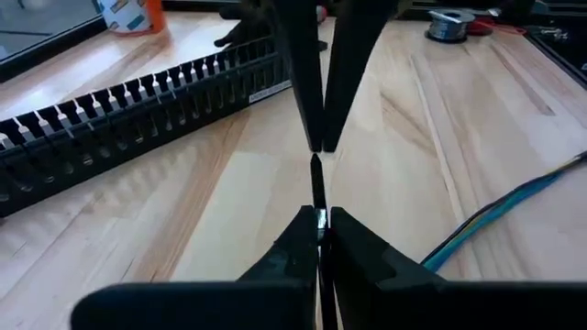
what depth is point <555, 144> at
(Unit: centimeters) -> 27.8
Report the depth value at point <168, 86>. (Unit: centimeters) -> 30.0
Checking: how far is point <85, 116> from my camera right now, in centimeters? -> 26.0
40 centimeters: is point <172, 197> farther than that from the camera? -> No.
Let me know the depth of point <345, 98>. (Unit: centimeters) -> 10.9
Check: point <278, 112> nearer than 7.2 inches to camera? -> No.
